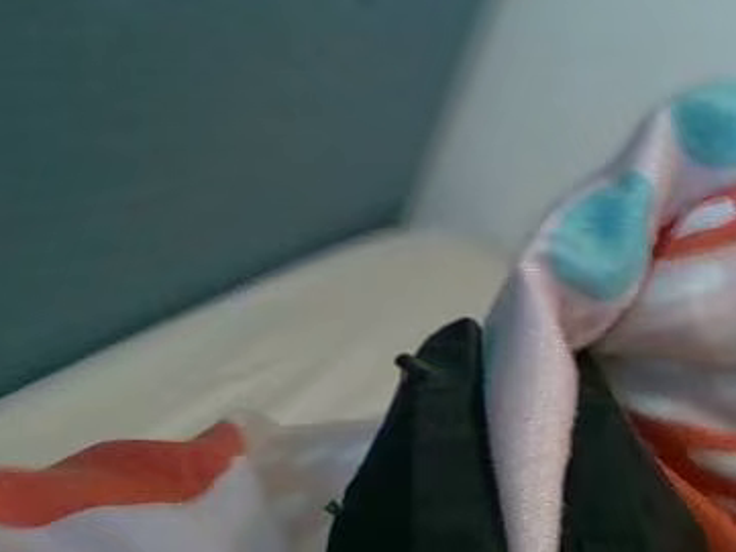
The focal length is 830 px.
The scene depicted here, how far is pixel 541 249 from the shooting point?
0.092 metres

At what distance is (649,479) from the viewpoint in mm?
74

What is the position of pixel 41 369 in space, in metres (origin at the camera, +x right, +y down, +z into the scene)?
(-0.191, 0.055, 0.512)

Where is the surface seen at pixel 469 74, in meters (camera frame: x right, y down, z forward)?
(0.095, -0.185, 0.770)

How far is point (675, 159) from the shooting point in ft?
0.345

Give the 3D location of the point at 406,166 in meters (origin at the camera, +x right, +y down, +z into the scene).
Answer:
(0.037, -0.100, 0.770)

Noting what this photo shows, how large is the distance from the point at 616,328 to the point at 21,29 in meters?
0.352

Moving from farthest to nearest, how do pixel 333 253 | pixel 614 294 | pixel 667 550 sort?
1. pixel 333 253
2. pixel 614 294
3. pixel 667 550

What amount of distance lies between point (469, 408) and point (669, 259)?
36 millimetres

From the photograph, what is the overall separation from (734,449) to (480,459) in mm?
38

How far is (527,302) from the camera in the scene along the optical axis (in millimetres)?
85

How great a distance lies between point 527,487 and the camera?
0.230 feet

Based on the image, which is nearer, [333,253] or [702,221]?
[702,221]

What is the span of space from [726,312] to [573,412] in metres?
0.028

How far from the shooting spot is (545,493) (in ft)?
0.229

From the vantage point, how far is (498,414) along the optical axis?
77 millimetres

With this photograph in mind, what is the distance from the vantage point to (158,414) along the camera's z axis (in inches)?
21.68

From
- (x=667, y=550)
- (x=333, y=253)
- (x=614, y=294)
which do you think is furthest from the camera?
(x=333, y=253)

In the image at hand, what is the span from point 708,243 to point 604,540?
1.77 inches

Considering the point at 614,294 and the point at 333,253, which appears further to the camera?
the point at 333,253

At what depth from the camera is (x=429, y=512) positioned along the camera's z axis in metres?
0.068
